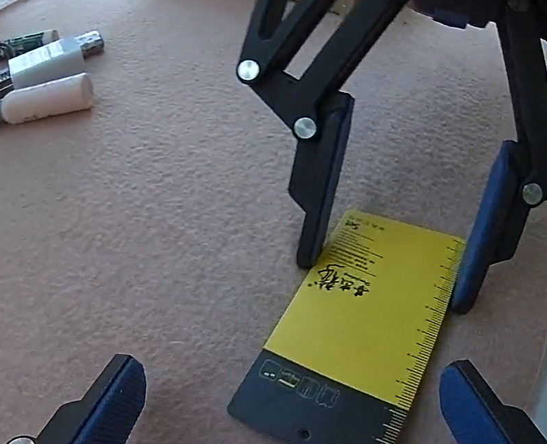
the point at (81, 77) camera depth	20 centimetres
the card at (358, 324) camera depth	13 centimetres
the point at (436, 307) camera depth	14 centimetres
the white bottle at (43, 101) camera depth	20 centimetres
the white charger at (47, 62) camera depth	21 centimetres
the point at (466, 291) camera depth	13 centimetres
